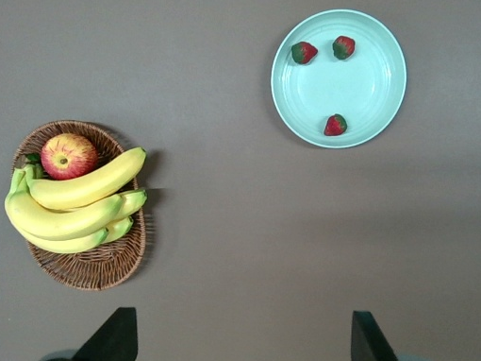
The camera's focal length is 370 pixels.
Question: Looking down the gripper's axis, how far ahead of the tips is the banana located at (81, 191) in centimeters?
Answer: 36.1 centimeters.

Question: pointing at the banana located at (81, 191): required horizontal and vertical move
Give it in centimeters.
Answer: 25.8 centimeters left and 3.3 centimeters up.

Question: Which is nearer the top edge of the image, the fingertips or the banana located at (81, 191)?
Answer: The banana located at (81, 191).

